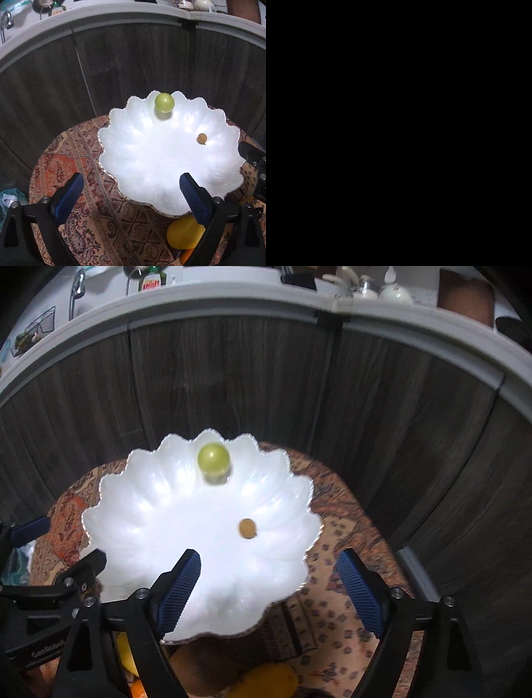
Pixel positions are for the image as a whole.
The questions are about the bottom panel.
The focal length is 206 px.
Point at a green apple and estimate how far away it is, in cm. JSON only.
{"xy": [213, 459], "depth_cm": 26.5}
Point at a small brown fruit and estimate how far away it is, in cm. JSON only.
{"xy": [248, 527], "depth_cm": 24.6}
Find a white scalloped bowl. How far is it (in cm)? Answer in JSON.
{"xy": [139, 518], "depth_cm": 24.3}
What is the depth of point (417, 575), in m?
0.29
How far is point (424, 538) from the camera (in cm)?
27.2
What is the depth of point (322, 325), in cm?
33.7
